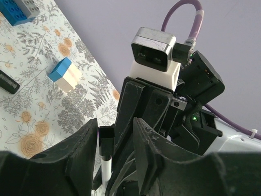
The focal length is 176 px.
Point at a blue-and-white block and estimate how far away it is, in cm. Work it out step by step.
Location: (65, 75)
Opposite edges: (56, 65), (76, 84)
Size in the image = √((76 - 56)² + (84 - 65)²) = 28 px
Real size ≈ 6.4 cm
Depth = focal length × real size / size in the image = 176 × 6.4 / 28 = 40.2 cm
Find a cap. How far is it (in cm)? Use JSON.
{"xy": [107, 138], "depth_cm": 13.3}
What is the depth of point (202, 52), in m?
0.533
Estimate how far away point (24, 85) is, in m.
0.352
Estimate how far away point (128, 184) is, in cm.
45.2
